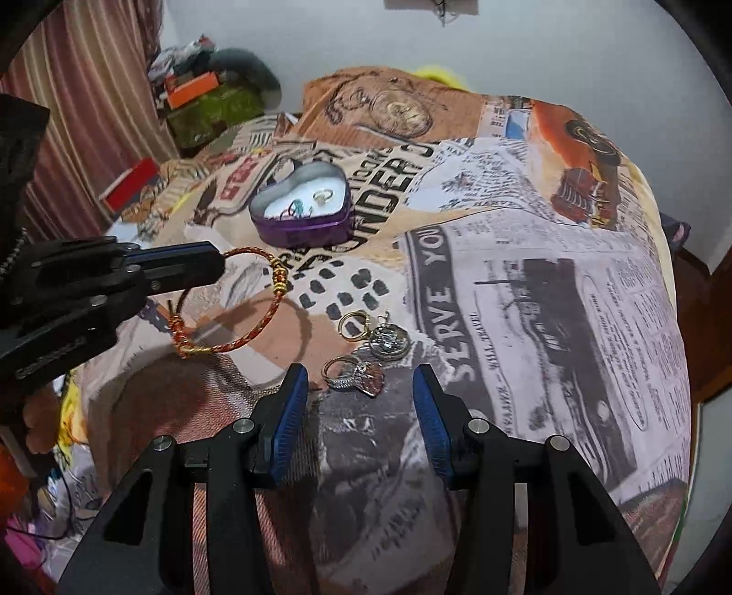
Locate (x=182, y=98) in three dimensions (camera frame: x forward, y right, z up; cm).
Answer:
(95.8, -89.6, 105.4)

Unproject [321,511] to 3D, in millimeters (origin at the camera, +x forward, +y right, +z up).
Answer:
(85, -13, -79)

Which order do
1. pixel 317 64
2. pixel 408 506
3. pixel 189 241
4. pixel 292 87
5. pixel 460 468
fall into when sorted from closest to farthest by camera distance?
pixel 460 468 → pixel 408 506 → pixel 189 241 → pixel 317 64 → pixel 292 87

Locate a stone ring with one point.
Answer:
(355, 373)

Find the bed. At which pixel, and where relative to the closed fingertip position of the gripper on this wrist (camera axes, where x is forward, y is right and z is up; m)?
(526, 275), offset (0.045, 0.120, 0.056)

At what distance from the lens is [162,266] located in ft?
0.354

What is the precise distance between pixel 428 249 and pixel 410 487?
13.9 cm

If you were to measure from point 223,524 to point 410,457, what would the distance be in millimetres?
80

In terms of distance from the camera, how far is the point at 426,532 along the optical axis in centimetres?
7.4

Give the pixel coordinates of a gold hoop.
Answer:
(352, 325)

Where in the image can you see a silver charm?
(389, 341)

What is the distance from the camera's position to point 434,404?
89mm

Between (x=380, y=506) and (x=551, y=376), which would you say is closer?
(x=380, y=506)

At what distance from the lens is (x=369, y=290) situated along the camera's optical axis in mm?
168

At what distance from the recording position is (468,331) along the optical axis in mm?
148

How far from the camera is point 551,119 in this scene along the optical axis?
42.7cm

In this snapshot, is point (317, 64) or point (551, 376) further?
point (317, 64)

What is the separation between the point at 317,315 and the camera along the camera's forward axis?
161 mm

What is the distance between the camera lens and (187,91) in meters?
0.944

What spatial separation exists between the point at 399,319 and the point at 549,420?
10.2cm

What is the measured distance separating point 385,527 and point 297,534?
32mm
